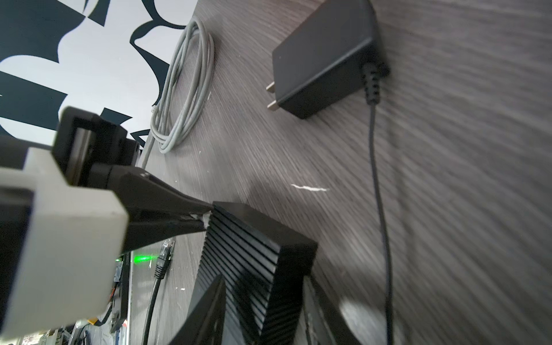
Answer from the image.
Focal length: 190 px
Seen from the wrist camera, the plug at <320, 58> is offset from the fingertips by 0.027 m right.
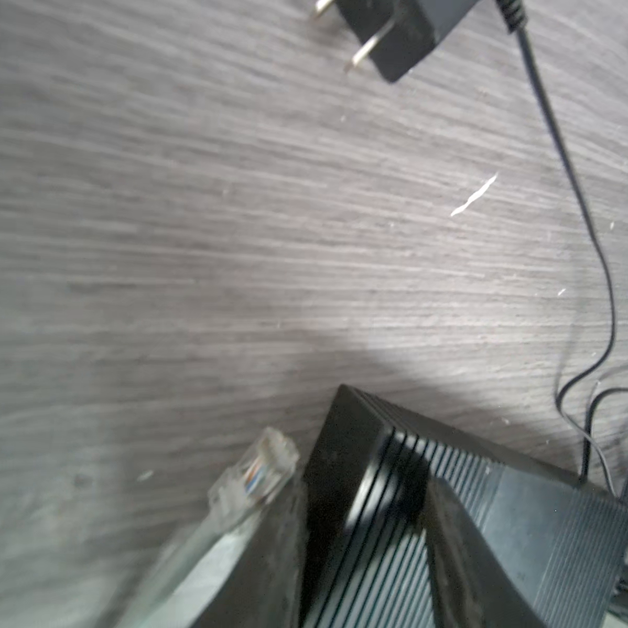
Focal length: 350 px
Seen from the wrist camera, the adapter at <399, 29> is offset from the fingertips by 0.010 m right.
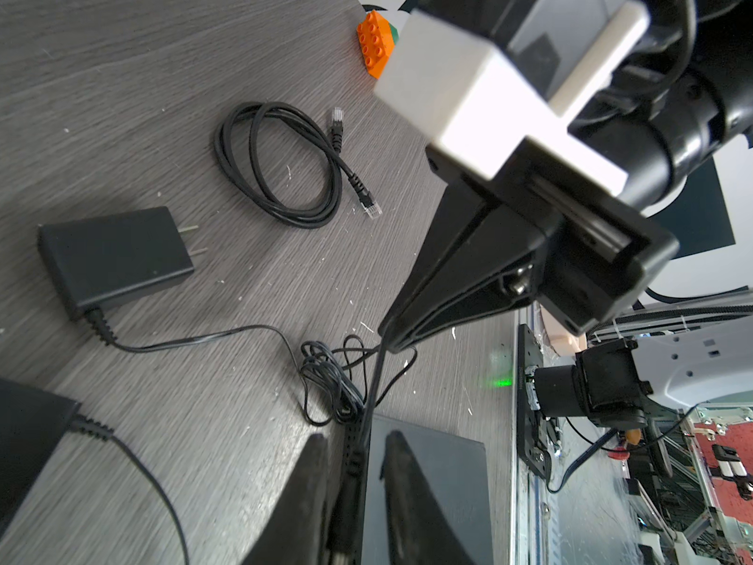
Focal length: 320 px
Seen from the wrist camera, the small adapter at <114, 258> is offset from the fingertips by 0.102 m left.
